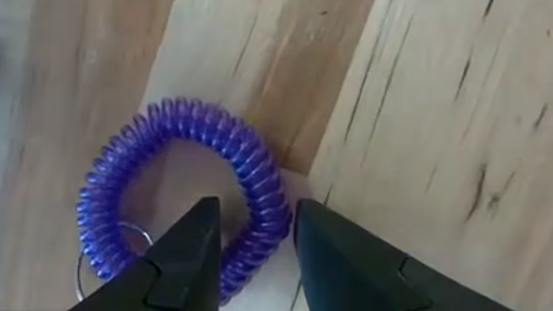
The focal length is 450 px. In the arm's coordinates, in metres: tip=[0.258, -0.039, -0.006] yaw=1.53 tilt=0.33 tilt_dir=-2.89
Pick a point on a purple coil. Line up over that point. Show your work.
Purple coil: pixel (189, 120)
Spot straight below the gripper: (257, 222)
Offset right in the image ~ -0.014 m
Offset up in the image ~ 0.024 m
Image right, in the arm's axes = (cos(yaw), sin(yaw)) = (cos(1.53), sin(1.53)) = (0.041, 0.999)
Image up, in the arm's axes = (-sin(yaw), cos(yaw)) = (-0.999, 0.041)
Move = offset right * image right + offset up * image up = -0.014 * (0.041, 0.999) + 0.024 * (-0.999, 0.041) = (-0.025, -0.013) m
Target = tip + move = (0.258, -0.039) + (-0.025, -0.013) = (0.233, -0.052) m
Distance to move = sqrt((-0.025)**2 + (-0.013)**2) = 0.028 m
Lined up already (within 0.02 m)? 0.028 >= 0.02, so no
